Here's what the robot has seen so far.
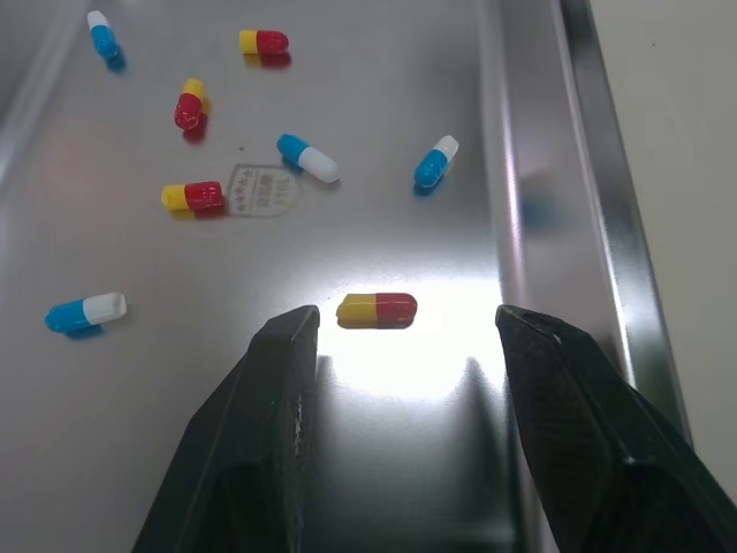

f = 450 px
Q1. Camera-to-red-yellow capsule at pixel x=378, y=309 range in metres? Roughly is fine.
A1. 0.12 m

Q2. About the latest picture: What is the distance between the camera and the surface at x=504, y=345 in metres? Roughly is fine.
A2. 0.11 m

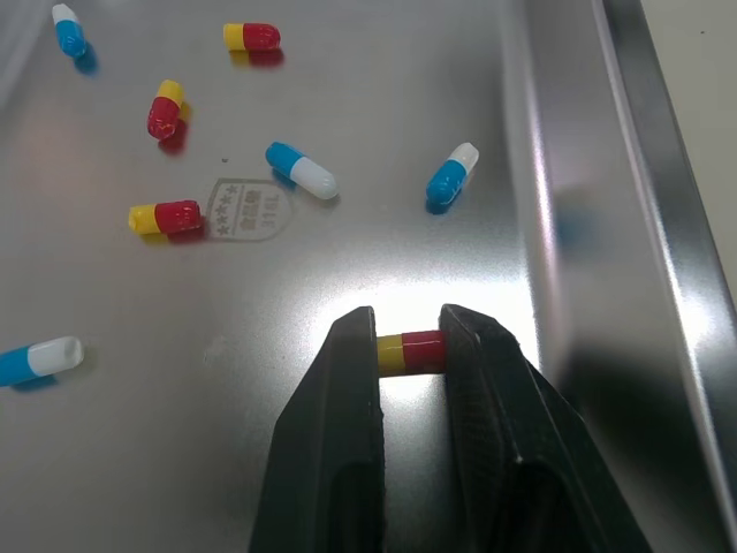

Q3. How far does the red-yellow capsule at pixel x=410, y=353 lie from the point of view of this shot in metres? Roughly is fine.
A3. 0.10 m

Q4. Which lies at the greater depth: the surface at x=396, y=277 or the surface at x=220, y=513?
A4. the surface at x=396, y=277

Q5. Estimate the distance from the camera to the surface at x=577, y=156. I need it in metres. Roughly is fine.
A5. 0.11 m

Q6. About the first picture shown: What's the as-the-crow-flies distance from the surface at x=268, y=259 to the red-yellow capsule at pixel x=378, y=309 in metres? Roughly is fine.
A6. 0.04 m

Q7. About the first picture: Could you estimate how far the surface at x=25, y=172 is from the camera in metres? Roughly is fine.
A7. 0.15 m

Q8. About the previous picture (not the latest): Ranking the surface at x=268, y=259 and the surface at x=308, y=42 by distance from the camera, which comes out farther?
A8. the surface at x=308, y=42

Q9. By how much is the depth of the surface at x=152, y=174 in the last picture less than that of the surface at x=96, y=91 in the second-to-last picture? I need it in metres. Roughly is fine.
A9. 0.03 m

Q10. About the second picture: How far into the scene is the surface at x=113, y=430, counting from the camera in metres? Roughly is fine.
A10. 0.10 m

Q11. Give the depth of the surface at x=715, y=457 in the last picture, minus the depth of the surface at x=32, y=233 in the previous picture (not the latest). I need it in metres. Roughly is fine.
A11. -0.07 m

